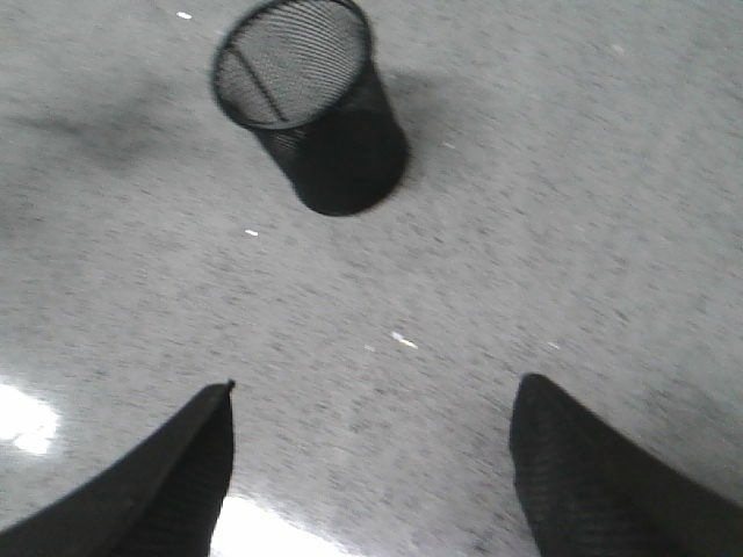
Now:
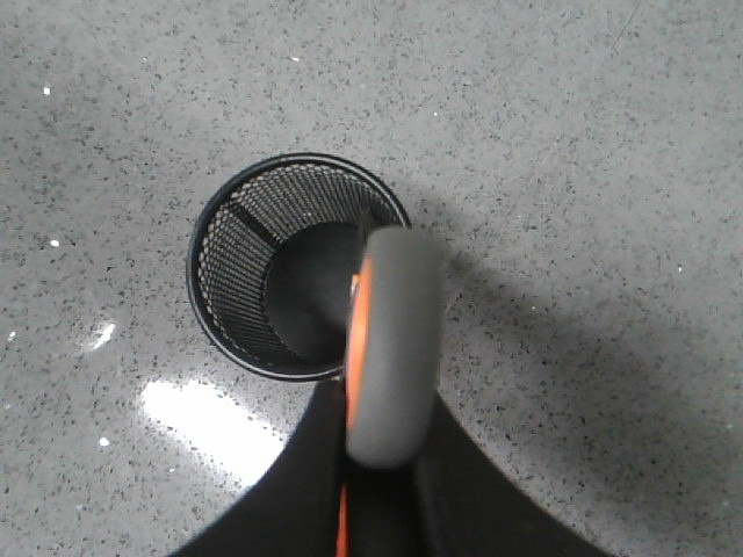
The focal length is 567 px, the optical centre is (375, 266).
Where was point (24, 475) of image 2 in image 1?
[132, 358]
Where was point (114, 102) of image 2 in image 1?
[165, 98]
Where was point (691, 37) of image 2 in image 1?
out of view
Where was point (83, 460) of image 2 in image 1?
[176, 333]
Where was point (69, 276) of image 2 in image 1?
[148, 213]
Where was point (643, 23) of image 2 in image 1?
out of view
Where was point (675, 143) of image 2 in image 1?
out of view
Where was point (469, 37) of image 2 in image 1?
out of view
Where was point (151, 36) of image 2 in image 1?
[185, 52]
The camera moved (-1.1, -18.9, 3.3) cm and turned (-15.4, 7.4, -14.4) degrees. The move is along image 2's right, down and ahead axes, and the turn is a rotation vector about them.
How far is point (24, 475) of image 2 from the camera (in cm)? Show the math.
Match in image 1: (132, 358)
Lens distortion: small
With the camera's turn undone = (132, 358) rotated by (15.4, -7.4, 14.4) degrees = (41, 129)
Disparity in y = 129 − 475 = -346 px
Pixels from centre = 129 − 266 = -137 px
Depth = (focal length × move down − pixels from centre × move ahead) ÷ disparity = (567 × (-18.9) − (-137) × 3.3) ÷ (-346) = (-10716.3 − (-452.1)) ÷ (-346) = -10264.2 ÷ (-346) = 29.7 cm
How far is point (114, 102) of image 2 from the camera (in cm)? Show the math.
Match in image 1: (165, 98)
Lens distortion: small
With the camera's turn undone = (165, 98) rotated by (15.4, -7.4, 14.4) degrees = (120, -174)
Disparity in y = -174 − 102 = -276 px
Pixels from centre = -174 − 266 = -440 px
Depth = (focal length × move down − pixels from centre × move ahead) ÷ disparity = (567 × (-18.9) − (-440) × 3.3) ÷ (-276) = (-10716.3 − (-1452)) ÷ (-276) = -9264.3 ÷ (-276) = 33.6 cm
